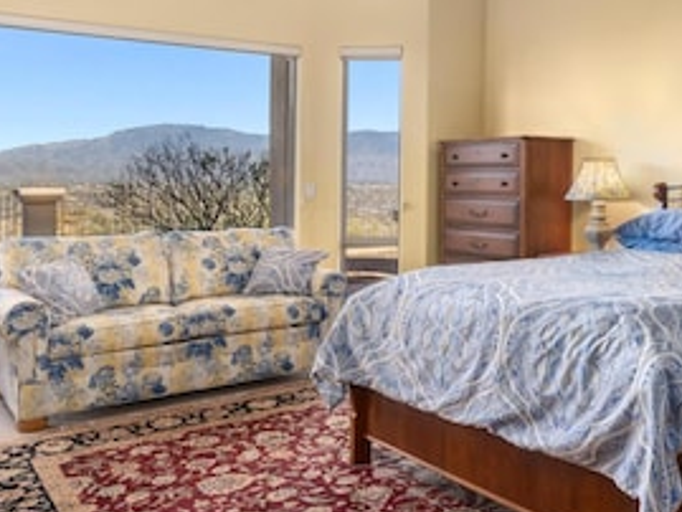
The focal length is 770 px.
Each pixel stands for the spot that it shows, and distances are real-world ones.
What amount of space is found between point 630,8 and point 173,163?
12.1 ft

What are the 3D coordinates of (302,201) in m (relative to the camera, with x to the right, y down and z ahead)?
(-0.28, -0.47, 6.65)

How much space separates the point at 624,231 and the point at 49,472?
3.11m

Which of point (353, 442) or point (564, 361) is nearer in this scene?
point (564, 361)

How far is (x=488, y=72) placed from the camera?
642cm

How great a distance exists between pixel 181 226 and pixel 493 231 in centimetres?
247

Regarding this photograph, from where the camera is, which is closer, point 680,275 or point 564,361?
point 564,361

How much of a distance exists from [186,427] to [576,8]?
3841 millimetres

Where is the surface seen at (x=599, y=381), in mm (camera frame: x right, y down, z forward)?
(789, 387, 2293)

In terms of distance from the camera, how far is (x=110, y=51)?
6046 millimetres

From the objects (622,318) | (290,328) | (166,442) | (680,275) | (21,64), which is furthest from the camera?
(21,64)

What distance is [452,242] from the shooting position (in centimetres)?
609

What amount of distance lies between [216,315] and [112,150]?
6.90ft

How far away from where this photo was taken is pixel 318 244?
6.71 metres

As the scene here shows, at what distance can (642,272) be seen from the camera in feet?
11.0

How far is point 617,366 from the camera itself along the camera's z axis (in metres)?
2.24

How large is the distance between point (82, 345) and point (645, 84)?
3723mm

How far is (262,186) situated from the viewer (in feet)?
21.9

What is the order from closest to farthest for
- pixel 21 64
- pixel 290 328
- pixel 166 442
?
pixel 166 442 < pixel 290 328 < pixel 21 64

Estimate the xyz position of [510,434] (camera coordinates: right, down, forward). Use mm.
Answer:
(583, 602, 2626)

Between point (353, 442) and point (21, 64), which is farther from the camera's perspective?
point (21, 64)

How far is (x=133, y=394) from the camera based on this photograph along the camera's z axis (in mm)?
4575

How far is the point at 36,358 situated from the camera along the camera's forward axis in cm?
437
